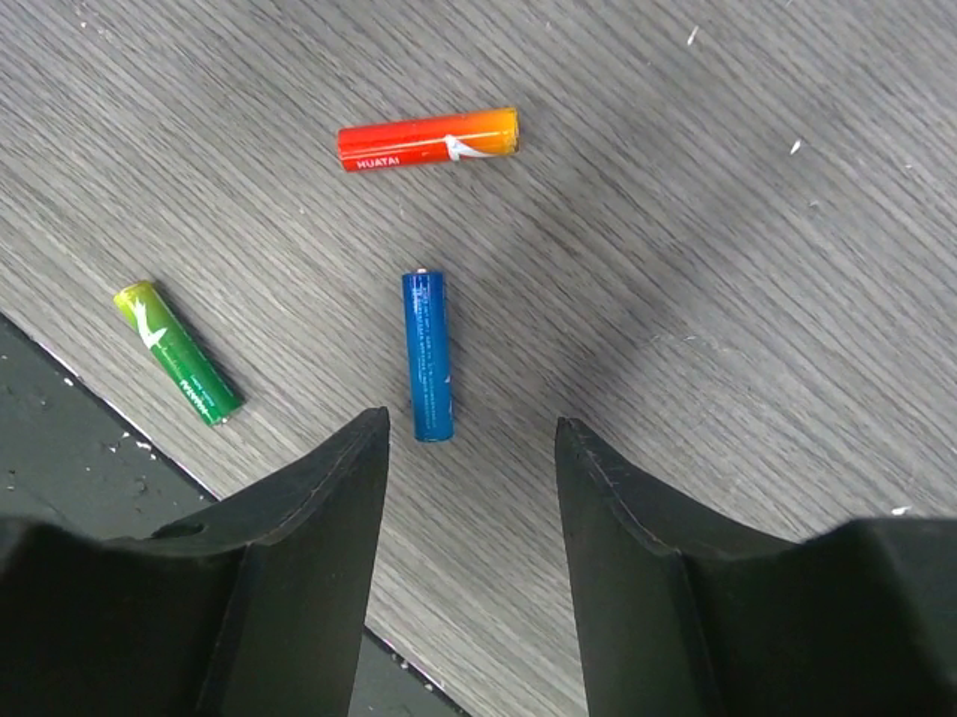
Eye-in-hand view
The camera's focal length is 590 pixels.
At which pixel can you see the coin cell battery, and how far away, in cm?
This image doesn't seem to have a coin cell battery in it.
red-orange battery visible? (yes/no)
Yes
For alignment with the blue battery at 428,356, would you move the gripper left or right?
Should be left.
